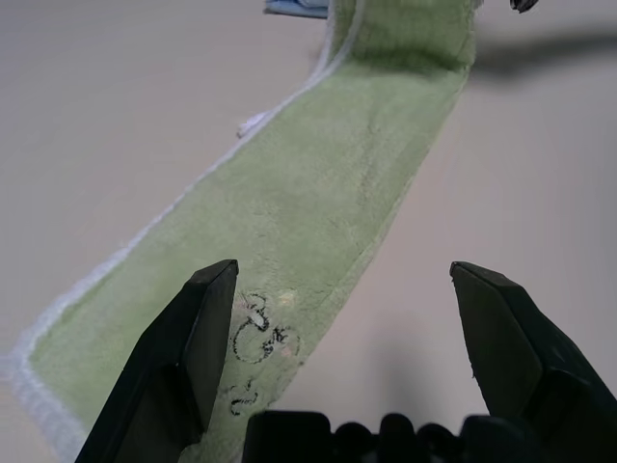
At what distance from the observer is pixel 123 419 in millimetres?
62

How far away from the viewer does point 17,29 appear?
476 millimetres

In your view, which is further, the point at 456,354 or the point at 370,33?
the point at 370,33

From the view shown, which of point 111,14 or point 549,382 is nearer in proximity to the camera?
point 549,382

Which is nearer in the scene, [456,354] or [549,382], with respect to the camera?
[549,382]

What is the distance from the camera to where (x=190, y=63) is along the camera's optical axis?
38.1 cm

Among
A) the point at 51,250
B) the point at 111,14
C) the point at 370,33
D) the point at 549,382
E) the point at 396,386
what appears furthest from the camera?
the point at 111,14

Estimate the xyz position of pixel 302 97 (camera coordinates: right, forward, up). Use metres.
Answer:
(-0.005, 0.305, 0.112)

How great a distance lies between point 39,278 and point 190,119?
6.47 inches

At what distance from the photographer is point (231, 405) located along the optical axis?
0.154 metres

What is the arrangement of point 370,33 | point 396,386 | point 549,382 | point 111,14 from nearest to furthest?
1. point 549,382
2. point 396,386
3. point 370,33
4. point 111,14

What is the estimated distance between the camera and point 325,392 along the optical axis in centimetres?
16.3

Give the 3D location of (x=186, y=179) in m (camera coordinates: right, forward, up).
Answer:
(-0.082, 0.256, 0.039)

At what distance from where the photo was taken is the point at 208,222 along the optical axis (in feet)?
0.708

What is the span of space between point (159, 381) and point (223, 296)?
38mm

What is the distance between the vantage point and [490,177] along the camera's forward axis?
24.6 centimetres

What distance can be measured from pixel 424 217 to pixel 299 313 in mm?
100

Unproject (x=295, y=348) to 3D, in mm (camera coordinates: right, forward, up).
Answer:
(-6, 174, -51)

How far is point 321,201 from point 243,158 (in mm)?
69

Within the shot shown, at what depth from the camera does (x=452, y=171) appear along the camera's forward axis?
0.252 m

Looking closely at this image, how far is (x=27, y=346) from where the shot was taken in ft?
0.591

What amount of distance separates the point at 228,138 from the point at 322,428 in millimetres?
256

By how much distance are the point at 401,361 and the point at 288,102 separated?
216 mm
